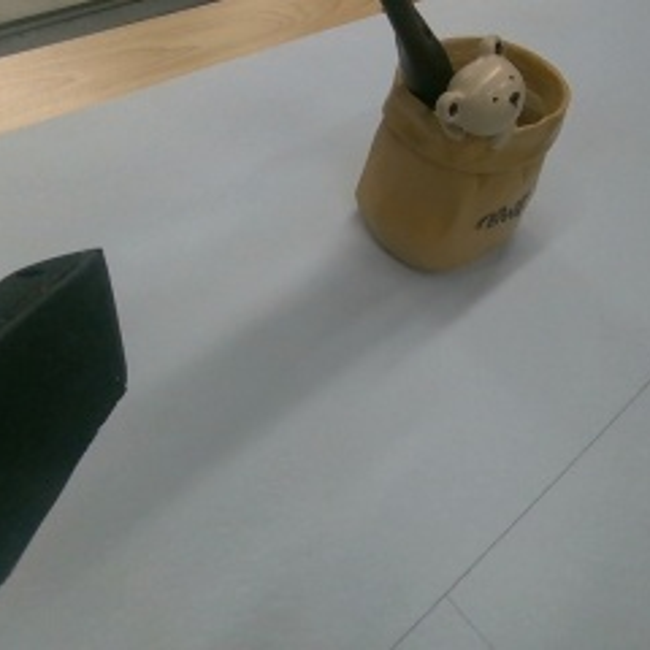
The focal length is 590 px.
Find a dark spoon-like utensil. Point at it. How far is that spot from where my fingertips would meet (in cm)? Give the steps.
Where the fingertips would meet: pixel (402, 299), depth: about 10.8 cm
Dark spoon-like utensil: pixel (415, 47), depth: about 20.6 cm
Forward = object depth - fingertip depth = 20.6 - 10.8 = 9.8 cm
Right of the fingertips: about 0.9 cm
Down from the fingertips: about -9.3 cm
Distance = sqrt(forward^2 + right^2 + down^2) = sqrt(9.8^2 + 0.9^2 + (-9.3)^2) = 13.5 cm
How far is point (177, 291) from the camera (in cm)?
25.4
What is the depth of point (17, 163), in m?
0.286
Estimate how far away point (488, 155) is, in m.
0.228
